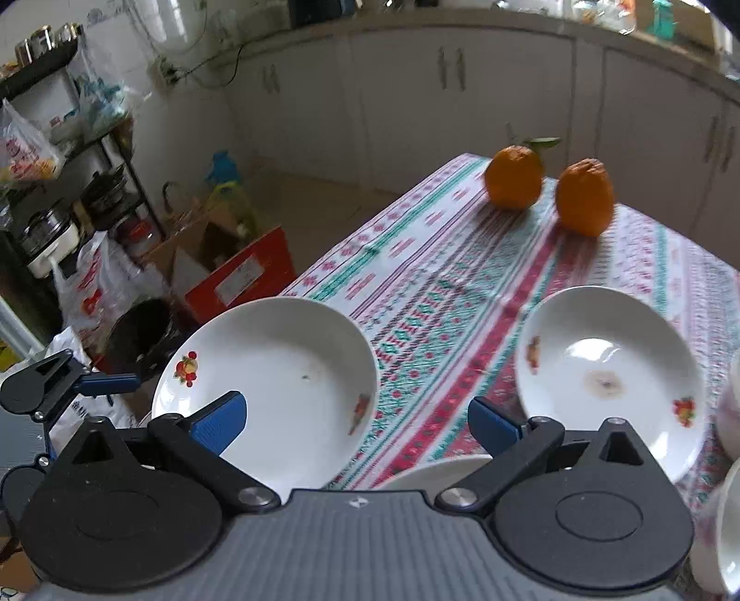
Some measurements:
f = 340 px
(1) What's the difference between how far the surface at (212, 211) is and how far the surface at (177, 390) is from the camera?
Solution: 72.3 centimetres
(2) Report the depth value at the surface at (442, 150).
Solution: 106.1 centimetres
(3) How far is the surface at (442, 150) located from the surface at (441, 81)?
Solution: 25.4 centimetres
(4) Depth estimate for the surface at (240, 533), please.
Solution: 4.7 centimetres
